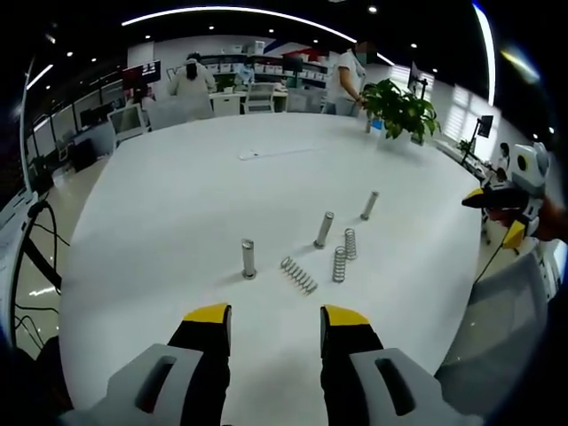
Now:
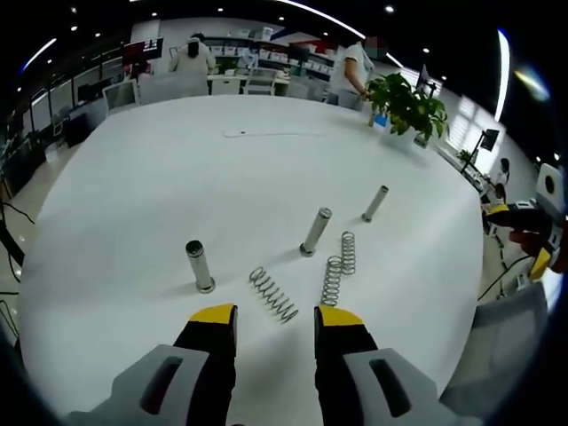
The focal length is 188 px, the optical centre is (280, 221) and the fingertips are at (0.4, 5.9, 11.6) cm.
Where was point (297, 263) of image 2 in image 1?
[313, 253]
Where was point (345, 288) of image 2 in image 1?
[350, 269]
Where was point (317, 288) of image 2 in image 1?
[328, 270]
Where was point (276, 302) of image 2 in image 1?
[301, 280]
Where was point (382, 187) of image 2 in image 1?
[373, 193]
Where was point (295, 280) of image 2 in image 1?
[312, 265]
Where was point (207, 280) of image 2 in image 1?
[251, 268]
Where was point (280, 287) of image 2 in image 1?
[303, 270]
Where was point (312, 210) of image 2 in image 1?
[320, 215]
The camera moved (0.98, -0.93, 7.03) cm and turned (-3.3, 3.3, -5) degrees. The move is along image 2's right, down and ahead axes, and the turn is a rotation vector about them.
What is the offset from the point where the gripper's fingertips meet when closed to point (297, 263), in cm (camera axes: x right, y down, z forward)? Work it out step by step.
In image 1: (313, 253)
Lens distortion: small
Corrected for the turn = (313, 253) rotated by (3.3, -3.3, 5) degrees = (299, 244)
Shift in y = 244 - 263 = -19 px
Pixels from centre = 244 - 221 = 23 px
Depth = (focal length × move down - pixels from centre × move ahead) / shift = (188 × (-0.93) - 23 × 7.03) / (-19) = (-174.84 - 161.69) / (-19) = -336.53 / (-19) = 17.7 cm
Right of the camera = (x - centre x) × depth / focal length = (297 - 280) × 17.7 / 188 = 1.6 cm
Down from the camera = (y - centre y) × depth / focal length = (263 - 221) × 17.7 / 188 = 4.0 cm
Offset = (right, down, depth) - fingertips = (1.6, 4.0, 17.7) - (0.4, 5.9, 11.6) = (1.2, -1.9, 6.1) cm
Would closing now pinch that exact spot? no
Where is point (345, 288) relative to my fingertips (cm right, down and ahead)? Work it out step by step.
In image 1: (350, 269)
Lens distortion: small
Corrected for the turn = (350, 269) rotated by (3.3, -3.3, 5) degrees = (333, 262)
Shift in y = 262 - 288 = -26 px
Pixels from centre = 262 - 221 = 41 px
Depth = (focal length × move down - pixels from centre × move ahead) / shift = (188 × (-0.93) - 41 × 7.03) / (-26) = (-174.84 - 288.23) / (-26) = -463.07 / (-26) = 17.8 cm
Right of the camera ≈ 6.8 cm
Down from the camera ≈ 6.9 cm
Offset = (right, down, depth) - fingertips = (6.8, 6.9, 17.8) - (0.4, 5.9, 11.6) = (6.4, 1.0, 6.2) cm
Would closing now pinch that exact spot? no
